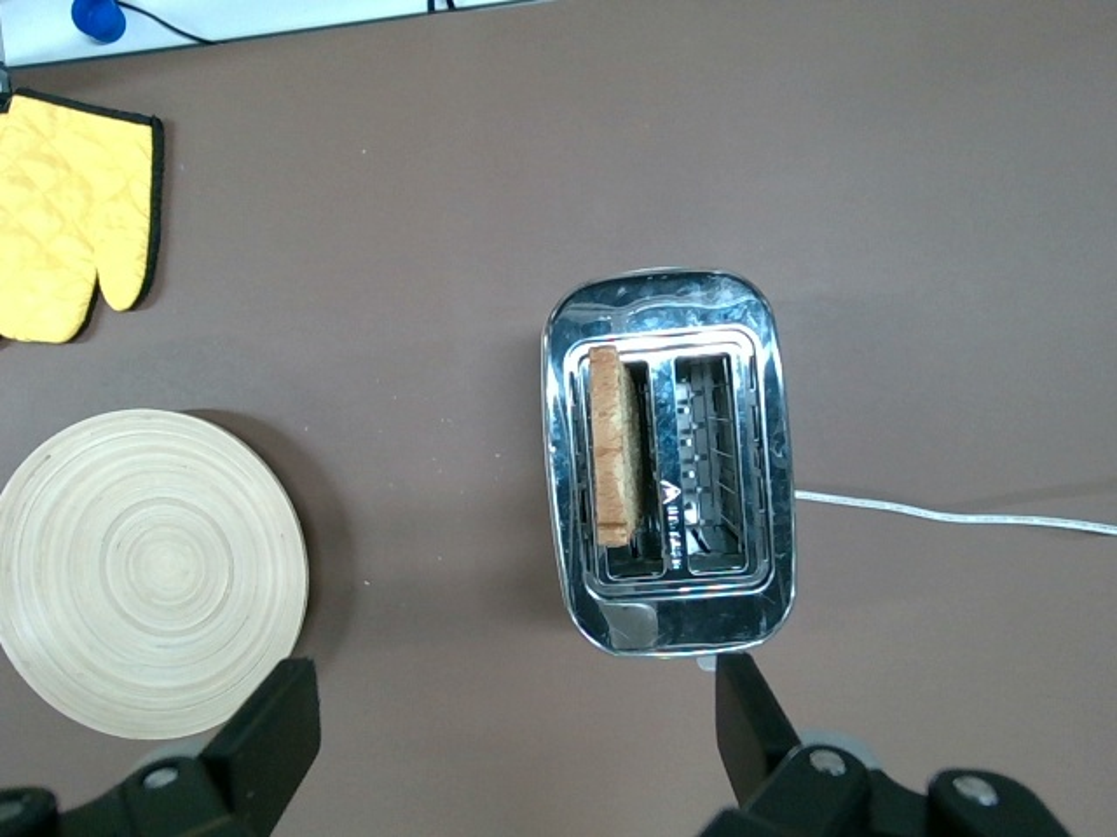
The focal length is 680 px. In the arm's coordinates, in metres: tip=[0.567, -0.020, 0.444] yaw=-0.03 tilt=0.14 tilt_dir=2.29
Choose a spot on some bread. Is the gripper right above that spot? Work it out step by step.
Bread: at (615, 408)
Spot straight below the gripper: (582, 507)
Gap right in the picture ≈ 0.021 m
Gap up in the picture ≈ 0.063 m
Picture right, in the arm's axes = (cos(yaw), sin(yaw)) = (cos(-0.03), sin(-0.03)) = (1.000, -0.030)
Picture up, in the arm's axes = (-sin(yaw), cos(yaw)) = (0.030, 1.000)
Move = gap right × picture right + gap up × picture up = 0.021 × (1.000, -0.030) + 0.063 × (0.030, 1.000) = (0.023, 0.062) m
New position = tip + move = (0.567, -0.020) + (0.023, 0.062) = (0.590, 0.042) m
Length of the move = √(0.023² + 0.062²) = 0.066 m
Lined up (within 0.02 m)? 0.066 ≥ 0.02, so no
